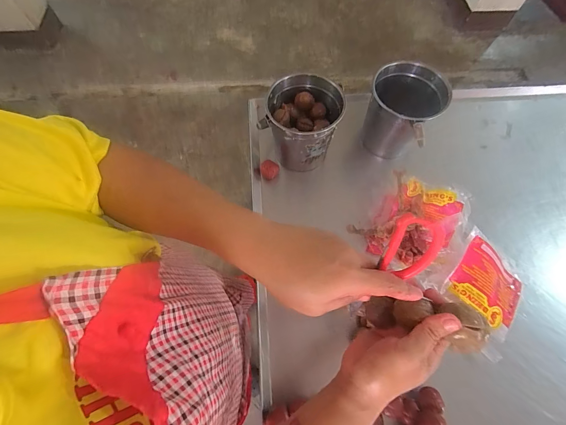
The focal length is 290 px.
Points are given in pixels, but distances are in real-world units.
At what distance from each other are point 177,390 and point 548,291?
60.3cm

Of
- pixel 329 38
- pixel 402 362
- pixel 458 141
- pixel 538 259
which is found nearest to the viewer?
pixel 402 362

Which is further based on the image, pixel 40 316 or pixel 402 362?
pixel 402 362

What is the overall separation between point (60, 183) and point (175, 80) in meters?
1.713

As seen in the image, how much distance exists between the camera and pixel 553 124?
0.638 m

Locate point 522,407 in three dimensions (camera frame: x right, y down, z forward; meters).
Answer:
(0.364, 0.296, 0.435)

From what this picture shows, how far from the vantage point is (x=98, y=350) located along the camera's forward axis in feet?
0.618

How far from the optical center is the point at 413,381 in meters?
0.251

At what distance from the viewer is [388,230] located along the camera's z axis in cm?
50.9

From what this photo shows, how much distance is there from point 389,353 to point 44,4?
2.559 meters

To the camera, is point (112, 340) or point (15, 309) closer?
point (15, 309)

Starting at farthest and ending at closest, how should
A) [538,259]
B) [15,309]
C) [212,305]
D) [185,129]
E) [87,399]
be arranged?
[185,129]
[538,259]
[212,305]
[87,399]
[15,309]

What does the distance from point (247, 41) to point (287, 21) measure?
36.5 cm

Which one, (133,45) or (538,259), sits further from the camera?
(133,45)

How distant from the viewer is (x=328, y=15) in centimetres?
199.4

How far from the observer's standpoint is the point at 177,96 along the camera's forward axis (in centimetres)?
170.3

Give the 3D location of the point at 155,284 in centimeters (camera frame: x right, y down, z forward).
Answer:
(-11.7, 6.6, 26.1)

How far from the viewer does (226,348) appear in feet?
1.074

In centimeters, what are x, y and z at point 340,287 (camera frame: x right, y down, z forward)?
(4.6, 6.0, 22.7)

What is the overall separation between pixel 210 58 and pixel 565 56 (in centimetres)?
229.5

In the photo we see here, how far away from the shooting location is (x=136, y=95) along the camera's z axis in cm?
168.1

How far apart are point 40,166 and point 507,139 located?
0.797 meters

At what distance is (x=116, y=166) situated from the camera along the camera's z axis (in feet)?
0.883
